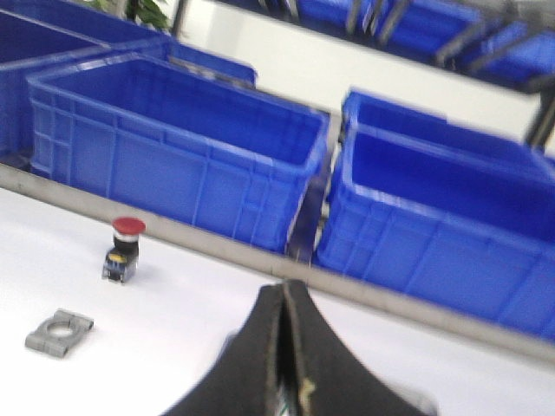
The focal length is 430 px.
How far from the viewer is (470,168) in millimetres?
837

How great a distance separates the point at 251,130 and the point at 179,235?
1.053 feet

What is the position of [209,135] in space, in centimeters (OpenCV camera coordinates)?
(-13.8, -13.2, 90.0)

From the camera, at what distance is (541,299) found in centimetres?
58.6

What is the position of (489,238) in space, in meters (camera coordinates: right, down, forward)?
(0.278, 0.052, 0.557)

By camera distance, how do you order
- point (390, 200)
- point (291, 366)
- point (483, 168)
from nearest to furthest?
point (291, 366) < point (390, 200) < point (483, 168)

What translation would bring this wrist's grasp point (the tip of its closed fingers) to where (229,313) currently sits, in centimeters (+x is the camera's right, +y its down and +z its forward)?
(-5.9, 11.1, 41.6)

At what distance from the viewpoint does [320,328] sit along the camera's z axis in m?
0.088

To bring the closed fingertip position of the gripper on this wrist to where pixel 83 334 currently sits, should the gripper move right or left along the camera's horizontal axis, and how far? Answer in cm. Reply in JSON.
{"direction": "left", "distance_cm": 19.1}

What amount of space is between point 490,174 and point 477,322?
33.9 cm

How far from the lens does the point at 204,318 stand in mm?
508

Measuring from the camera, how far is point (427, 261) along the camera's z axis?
0.595 meters

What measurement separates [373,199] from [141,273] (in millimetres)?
319

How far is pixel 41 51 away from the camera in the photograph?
2.987 ft

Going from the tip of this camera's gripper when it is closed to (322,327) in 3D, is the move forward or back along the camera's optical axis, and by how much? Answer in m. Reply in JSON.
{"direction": "back", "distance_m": 0.028}

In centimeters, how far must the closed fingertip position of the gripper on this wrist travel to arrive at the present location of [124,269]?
44.5

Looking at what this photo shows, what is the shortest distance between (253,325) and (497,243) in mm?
553

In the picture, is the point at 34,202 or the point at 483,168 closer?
the point at 34,202

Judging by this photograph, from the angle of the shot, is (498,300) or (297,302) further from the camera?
(498,300)

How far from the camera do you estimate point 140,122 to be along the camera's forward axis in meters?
0.587

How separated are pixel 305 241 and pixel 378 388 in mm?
627

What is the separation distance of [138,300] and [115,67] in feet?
1.616

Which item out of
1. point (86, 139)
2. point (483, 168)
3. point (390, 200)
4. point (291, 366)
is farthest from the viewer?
point (483, 168)

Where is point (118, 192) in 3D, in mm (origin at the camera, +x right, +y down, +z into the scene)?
(-238, -8, 651)

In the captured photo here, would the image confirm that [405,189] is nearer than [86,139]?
No

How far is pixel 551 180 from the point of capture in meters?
0.844

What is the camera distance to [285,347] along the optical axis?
92 mm
